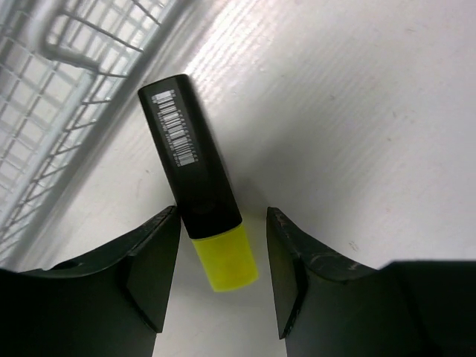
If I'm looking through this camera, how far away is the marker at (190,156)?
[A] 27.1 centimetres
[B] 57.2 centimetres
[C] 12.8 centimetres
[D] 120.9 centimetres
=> C
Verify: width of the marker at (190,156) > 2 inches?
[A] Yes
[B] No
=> B
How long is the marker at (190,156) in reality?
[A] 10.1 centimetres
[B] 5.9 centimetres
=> A
